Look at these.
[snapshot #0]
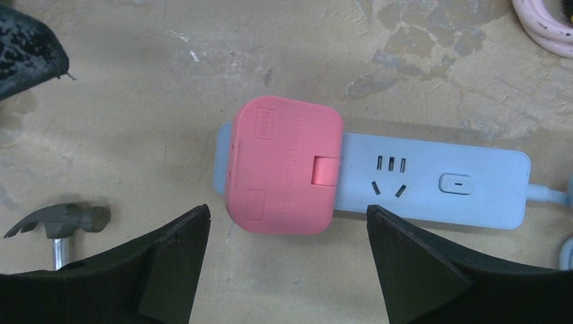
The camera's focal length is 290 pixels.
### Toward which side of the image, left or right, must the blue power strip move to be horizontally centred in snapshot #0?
left

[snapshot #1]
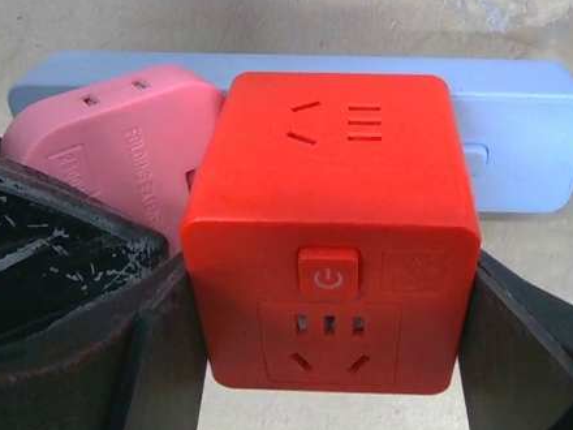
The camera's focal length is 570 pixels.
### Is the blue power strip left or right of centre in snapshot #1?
right

